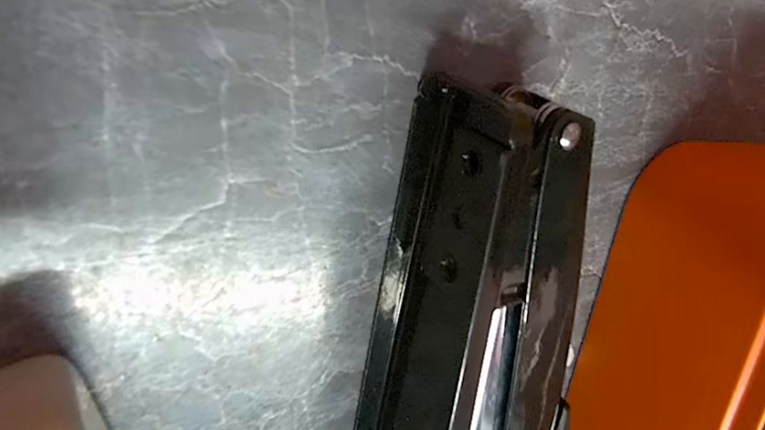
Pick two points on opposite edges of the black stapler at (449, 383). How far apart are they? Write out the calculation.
Physical size ≈ 5.7 cm
Endpoints: (364, 368), (566, 405)
Size in the image = √((566 - 364)² + (405 - 368)²) = 205 px
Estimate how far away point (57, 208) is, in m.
0.12
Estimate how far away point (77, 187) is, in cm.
12.6
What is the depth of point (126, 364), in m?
0.14
